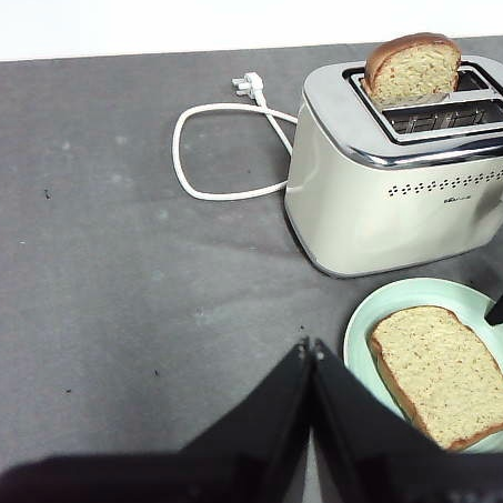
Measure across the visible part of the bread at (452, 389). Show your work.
True size ≈ 13.9 cm
Opposite edges: (391, 315), (489, 433)
Size in pixels = sqrt((489 - 391)^2 + (433 - 315)^2) = 153 px
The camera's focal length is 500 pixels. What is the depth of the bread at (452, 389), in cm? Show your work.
Depth = focal length * true size / size in pixels = 500 * 13.9 / 153 = 45.4 cm
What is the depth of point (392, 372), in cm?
46.4
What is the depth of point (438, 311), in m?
0.521
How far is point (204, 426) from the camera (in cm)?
43.6
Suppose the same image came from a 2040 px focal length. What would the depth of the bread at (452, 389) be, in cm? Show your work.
Depth = focal length * true size / size in pixels = 2040 * 13.9 / 153 = 185.3 cm
